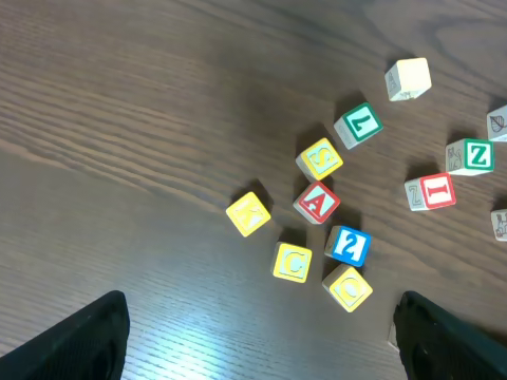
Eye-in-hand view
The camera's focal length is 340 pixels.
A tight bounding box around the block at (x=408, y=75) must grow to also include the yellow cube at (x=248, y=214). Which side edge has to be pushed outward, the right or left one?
left
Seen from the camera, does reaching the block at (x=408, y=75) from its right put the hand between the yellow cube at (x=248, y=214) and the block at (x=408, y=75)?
no
